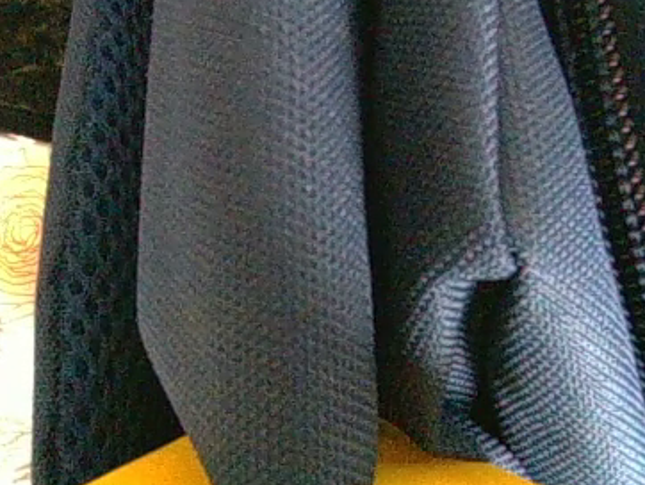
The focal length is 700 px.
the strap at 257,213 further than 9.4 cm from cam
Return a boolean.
false
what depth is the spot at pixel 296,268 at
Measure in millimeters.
Measured from the camera, the spot at pixel 296,268 is 69 mm away.
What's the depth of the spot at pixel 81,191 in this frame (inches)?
The range from the camera to the spot at pixel 81,191 is 3.8 in.
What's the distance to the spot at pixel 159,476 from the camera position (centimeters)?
The estimated depth of the spot at pixel 159,476 from the camera is 7.5 cm.
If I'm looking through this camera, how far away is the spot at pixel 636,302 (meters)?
From the lens, the spot at pixel 636,302 is about 0.098 m away.
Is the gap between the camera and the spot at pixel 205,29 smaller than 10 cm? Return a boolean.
true
